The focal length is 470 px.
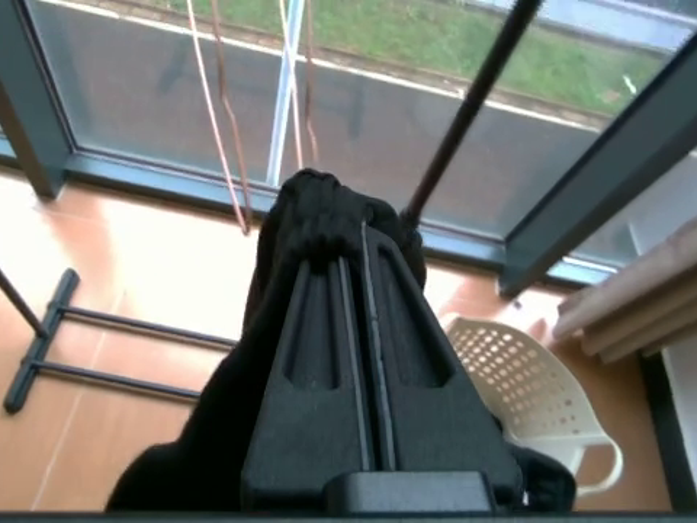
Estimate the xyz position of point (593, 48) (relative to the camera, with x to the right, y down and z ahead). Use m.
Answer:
(0.508, -0.444, 1.011)

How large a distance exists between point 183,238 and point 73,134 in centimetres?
45.6

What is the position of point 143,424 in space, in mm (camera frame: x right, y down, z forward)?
(-526, 418, 1165)

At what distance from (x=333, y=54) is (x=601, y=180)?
2.350 feet

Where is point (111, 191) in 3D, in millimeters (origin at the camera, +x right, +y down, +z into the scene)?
(-749, -223, 1431)

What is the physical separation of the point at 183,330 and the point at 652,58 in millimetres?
1282

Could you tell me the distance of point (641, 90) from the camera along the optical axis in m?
1.09

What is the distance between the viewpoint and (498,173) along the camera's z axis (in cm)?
133.1

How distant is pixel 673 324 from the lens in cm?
131.0

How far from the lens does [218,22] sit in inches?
39.65

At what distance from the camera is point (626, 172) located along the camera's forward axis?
3.663ft

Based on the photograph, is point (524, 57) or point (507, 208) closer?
point (524, 57)

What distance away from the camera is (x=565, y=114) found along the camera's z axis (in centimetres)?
115.0

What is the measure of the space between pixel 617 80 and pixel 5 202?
5.465 ft

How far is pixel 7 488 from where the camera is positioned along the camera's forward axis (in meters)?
1.02

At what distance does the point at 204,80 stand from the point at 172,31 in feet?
0.41

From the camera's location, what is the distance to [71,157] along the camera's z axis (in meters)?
1.38

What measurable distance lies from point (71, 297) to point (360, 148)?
2.973 ft

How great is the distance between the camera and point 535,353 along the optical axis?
3.931 ft
